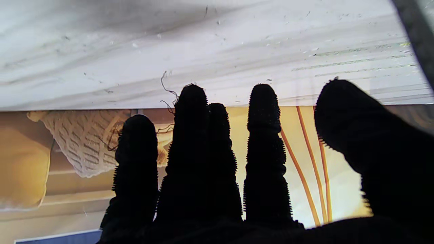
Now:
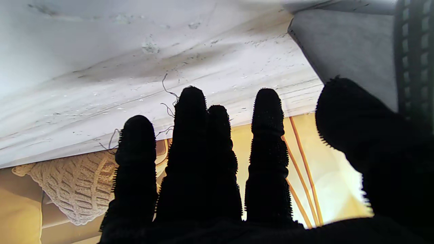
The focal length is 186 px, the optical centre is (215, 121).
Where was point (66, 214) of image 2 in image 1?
[73, 165]
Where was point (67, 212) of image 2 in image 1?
[74, 163]
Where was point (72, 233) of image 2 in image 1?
[76, 184]
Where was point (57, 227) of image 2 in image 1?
[63, 176]
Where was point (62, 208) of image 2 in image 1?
[70, 159]
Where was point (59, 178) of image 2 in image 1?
[70, 129]
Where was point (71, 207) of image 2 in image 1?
[78, 159]
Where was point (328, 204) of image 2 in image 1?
[340, 202]
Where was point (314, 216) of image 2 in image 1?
[323, 212]
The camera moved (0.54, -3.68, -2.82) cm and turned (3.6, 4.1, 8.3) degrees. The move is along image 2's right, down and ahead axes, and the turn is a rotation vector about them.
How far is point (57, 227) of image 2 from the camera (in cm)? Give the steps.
Same point in image 1: (63, 176)
Lens distortion: small
With the camera's turn undone = (63, 176) rotated by (-3.6, -4.1, -8.3) degrees = (47, 218)
Disparity in x = 47 − 57 = -10 px
Pixels from centre = 47 − 215 = -168 px
Depth = (focal length × move right − pixels from centre × move ahead) / disparity = (186 × 0.54 − (-168) × (-2.82)) / (-10) = (100.44 − 473.76) / (-10) = -373.32 / (-10) = 37.3 cm
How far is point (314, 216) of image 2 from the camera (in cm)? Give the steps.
Same point in image 1: (323, 212)
Lens distortion: small
With the camera's turn undone = (323, 212) rotated by (-3.6, -4.1, -8.3) degrees = (321, 207)
Disparity in y = 207 − 216 = -9 px, too small to triangulate
Depth by eye ≈ 51.8 cm
